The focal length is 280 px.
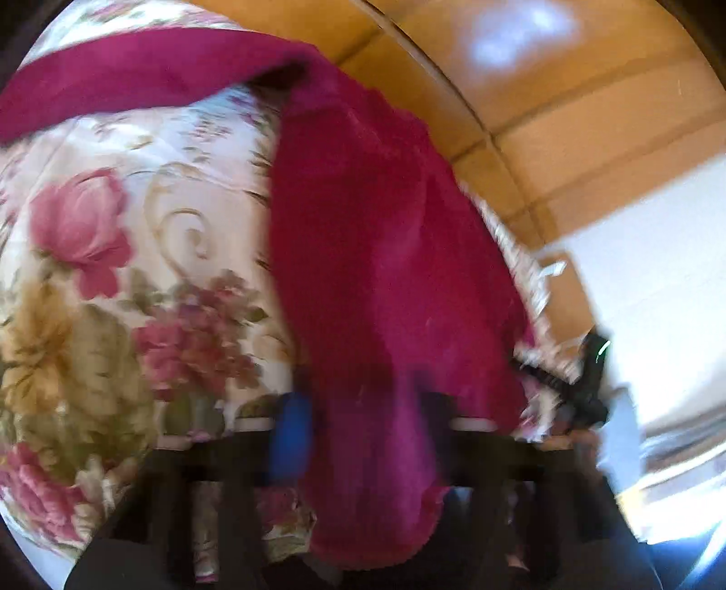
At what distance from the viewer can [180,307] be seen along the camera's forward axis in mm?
95

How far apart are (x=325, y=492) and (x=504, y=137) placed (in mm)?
712

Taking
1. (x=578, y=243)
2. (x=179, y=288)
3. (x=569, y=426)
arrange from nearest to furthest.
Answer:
(x=179, y=288) → (x=569, y=426) → (x=578, y=243)

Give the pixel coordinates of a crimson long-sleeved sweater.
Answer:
(386, 272)

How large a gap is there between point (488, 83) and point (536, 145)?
0.239m

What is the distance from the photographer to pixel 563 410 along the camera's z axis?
240 mm

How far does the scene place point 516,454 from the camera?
0.061 metres

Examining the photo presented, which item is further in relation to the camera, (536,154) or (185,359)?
(536,154)

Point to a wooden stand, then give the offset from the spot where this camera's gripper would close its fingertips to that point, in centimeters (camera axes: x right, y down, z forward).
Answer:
(566, 295), offset (87.8, -6.2, 83.9)

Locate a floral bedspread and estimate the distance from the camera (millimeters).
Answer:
[135,226], 89 millimeters

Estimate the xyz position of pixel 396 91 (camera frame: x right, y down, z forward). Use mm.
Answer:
(63, -392, 409)

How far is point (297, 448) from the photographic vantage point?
0.071 metres

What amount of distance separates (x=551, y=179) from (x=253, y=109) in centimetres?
81.9

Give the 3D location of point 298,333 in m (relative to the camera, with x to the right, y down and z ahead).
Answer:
(-0.030, 0.015, 0.128)

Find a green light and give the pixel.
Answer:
(603, 349)

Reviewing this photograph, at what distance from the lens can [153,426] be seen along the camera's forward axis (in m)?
0.070

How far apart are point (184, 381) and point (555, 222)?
1.126 metres

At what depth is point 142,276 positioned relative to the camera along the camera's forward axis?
0.086 meters

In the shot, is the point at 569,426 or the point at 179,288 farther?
the point at 569,426

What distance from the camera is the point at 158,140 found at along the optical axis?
10.6 centimetres

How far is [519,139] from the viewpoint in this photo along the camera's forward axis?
51.1cm
